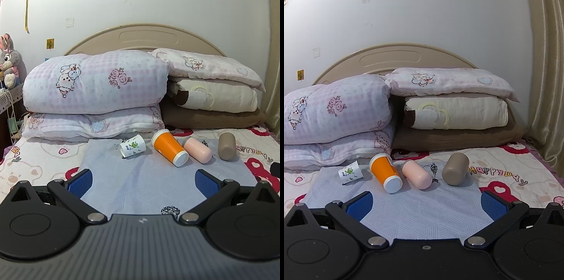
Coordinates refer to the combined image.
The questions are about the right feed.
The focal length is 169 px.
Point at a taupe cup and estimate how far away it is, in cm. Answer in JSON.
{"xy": [455, 168], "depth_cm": 51.5}
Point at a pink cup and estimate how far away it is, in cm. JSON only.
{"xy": [417, 174], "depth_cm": 52.0}
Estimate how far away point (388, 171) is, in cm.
51.9
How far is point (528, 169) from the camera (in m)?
0.629
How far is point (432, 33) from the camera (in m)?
0.916
